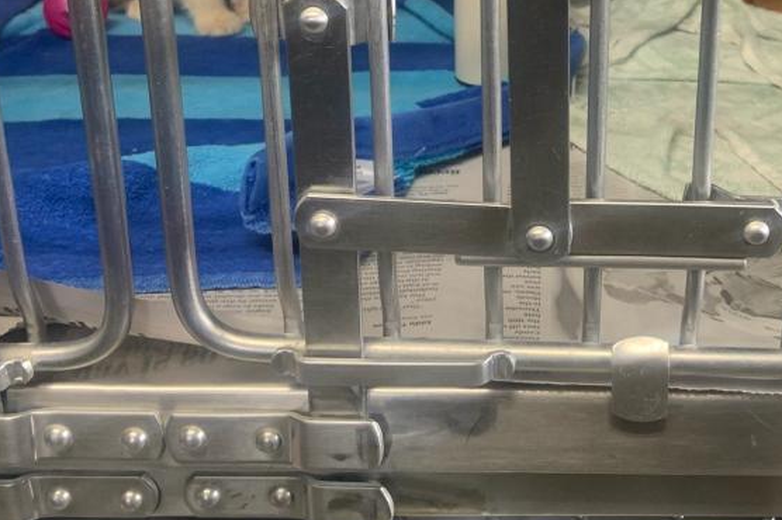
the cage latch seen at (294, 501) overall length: 0.07 meters.
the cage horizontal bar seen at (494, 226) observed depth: 0.46 meters.
